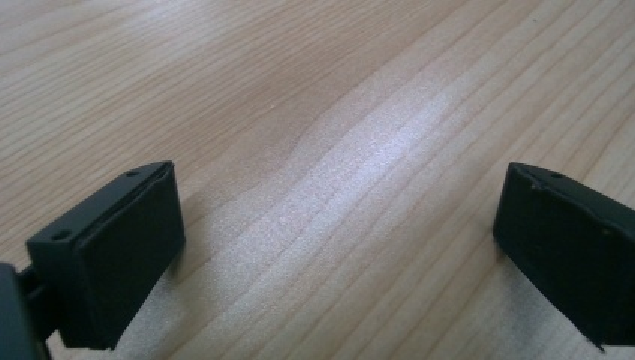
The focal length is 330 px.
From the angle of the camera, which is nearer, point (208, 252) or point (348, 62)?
point (208, 252)

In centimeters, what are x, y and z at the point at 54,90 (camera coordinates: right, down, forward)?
(-9.4, -3.2, 11.5)

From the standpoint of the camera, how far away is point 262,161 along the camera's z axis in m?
0.106

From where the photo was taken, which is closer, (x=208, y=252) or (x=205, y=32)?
(x=208, y=252)

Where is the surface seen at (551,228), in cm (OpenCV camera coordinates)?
(5.1, 1.1, 7.1)

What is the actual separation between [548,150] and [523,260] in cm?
5.0

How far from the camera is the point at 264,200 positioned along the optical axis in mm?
101

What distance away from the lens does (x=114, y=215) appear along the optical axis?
0.062 metres

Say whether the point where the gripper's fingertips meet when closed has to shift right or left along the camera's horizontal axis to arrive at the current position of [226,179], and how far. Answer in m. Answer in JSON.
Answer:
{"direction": "left", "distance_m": 0.033}

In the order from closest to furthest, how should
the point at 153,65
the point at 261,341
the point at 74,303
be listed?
the point at 74,303
the point at 261,341
the point at 153,65

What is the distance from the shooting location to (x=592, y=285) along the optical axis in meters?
0.063

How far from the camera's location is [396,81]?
0.390 feet

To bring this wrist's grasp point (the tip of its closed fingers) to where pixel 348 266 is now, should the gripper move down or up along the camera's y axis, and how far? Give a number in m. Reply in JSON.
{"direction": "down", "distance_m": 0.029}

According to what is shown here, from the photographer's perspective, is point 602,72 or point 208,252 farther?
point 602,72

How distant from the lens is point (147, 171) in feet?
0.249

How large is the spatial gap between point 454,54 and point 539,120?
3.9 cm

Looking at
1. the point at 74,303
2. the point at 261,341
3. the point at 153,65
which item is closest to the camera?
the point at 74,303

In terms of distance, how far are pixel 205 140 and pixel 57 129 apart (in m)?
0.051

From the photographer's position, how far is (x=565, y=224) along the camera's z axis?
67 millimetres

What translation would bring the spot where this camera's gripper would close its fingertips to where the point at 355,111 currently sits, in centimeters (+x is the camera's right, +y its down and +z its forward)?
(0.9, -1.9, 0.6)

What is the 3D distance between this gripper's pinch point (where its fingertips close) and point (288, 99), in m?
0.029

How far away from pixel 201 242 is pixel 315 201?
36mm

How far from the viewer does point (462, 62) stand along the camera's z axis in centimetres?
12.3

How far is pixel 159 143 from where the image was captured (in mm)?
108

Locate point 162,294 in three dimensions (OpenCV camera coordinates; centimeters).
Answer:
(-4.3, 3.2, 8.9)

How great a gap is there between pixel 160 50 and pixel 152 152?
0.044 metres

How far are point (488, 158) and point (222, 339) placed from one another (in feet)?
0.322
